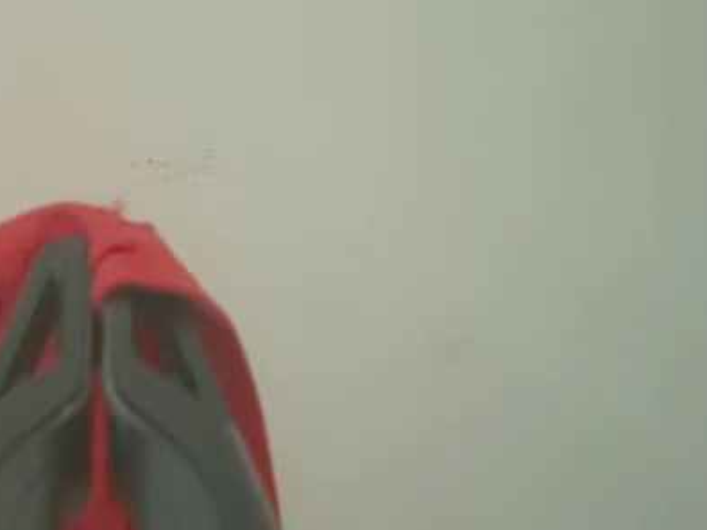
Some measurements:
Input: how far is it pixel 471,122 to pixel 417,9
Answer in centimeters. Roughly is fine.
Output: 4 centimeters.
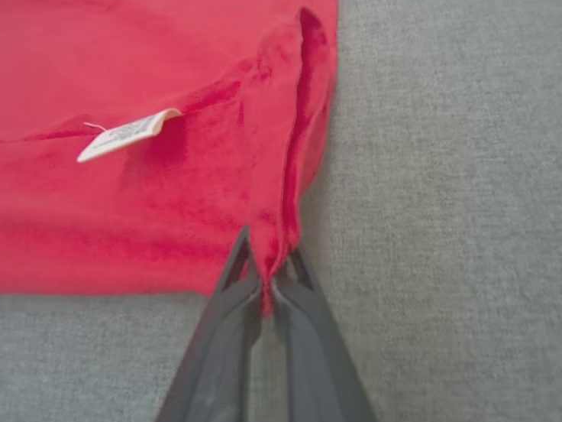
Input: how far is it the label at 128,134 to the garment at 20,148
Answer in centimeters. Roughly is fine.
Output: 7 centimeters.
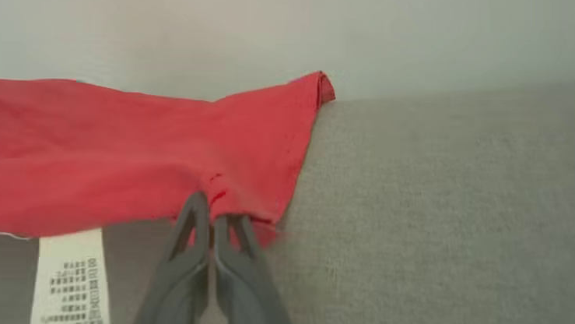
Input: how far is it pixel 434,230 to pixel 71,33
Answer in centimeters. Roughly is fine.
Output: 49 centimeters.
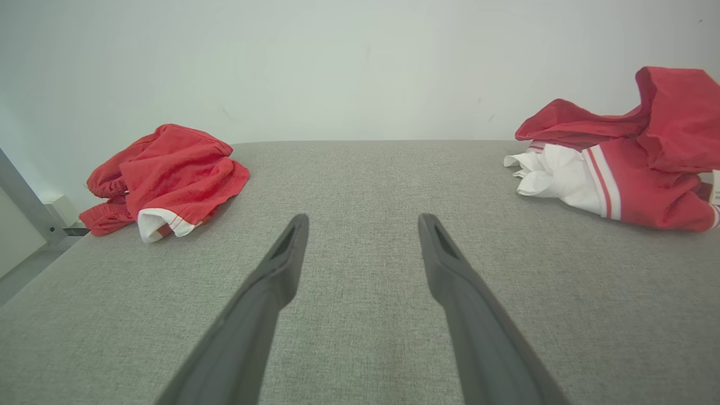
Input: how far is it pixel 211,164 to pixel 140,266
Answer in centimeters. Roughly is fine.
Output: 16 centimeters.
